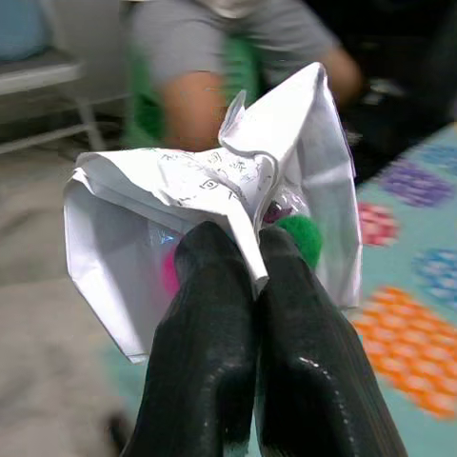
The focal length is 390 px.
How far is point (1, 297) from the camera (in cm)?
93.6
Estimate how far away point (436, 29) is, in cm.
89.5
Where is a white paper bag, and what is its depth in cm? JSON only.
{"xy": [283, 142], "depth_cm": 10.7}
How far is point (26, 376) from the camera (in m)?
0.834
